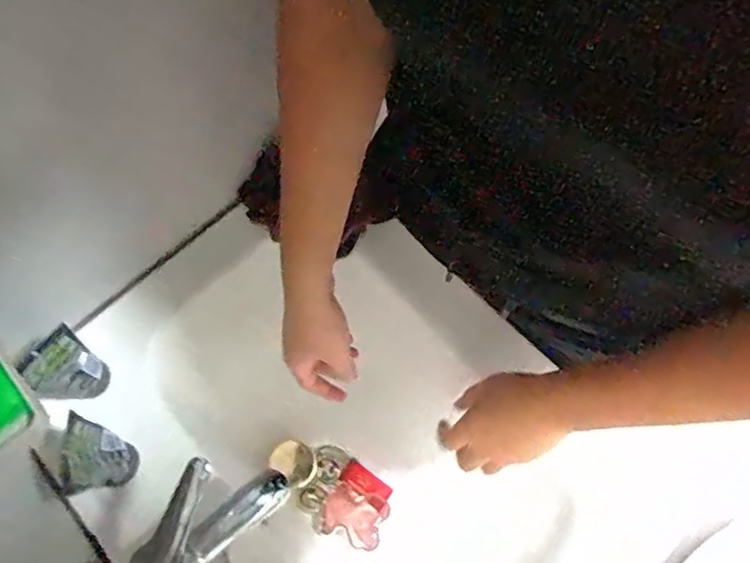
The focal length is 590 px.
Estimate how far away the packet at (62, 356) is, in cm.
62.3
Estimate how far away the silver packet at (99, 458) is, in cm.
58.1
